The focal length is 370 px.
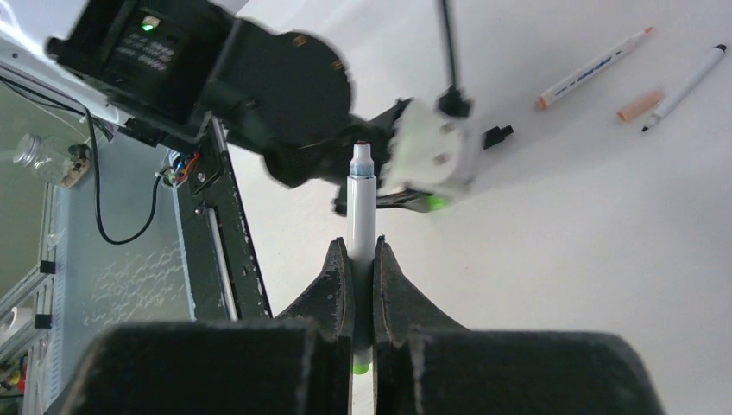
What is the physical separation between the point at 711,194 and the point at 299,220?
15.70 inches

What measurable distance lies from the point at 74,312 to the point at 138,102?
676 millimetres

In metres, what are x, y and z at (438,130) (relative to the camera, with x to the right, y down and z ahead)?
(0.040, -0.045, 0.217)

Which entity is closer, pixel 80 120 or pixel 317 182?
pixel 317 182

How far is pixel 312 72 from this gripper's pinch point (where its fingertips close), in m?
0.095

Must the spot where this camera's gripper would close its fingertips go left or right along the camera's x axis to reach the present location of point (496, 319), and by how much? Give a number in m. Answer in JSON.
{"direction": "right", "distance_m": 0.112}

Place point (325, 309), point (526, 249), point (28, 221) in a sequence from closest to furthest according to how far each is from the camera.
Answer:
1. point (325, 309)
2. point (526, 249)
3. point (28, 221)

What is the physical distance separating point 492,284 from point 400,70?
0.284m

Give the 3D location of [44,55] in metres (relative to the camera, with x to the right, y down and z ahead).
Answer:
(-0.181, -0.085, 0.206)

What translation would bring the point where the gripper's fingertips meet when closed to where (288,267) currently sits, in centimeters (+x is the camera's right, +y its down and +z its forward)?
(-9.8, 5.7, 31.0)

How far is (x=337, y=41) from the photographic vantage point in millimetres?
545

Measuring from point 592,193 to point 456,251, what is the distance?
5.01 inches

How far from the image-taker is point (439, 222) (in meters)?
0.376

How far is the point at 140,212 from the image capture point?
67.3 cm

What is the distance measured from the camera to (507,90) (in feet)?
1.259

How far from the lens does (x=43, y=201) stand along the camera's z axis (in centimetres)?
94.1

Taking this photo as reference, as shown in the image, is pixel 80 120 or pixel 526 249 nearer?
pixel 526 249

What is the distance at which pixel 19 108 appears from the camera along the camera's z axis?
0.793 meters

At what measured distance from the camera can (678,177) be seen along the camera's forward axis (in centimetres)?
28.7

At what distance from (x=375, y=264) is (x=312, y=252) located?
0.341 meters

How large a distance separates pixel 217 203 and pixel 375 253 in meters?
0.503

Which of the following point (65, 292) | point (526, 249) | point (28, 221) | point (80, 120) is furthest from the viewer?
point (28, 221)

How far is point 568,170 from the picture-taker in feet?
1.082

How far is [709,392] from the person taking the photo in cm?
24.4

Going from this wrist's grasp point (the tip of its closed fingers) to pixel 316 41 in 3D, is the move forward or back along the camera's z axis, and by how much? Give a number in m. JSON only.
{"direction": "forward", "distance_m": 0.036}

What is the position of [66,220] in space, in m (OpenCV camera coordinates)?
(-0.677, 0.030, 0.822)
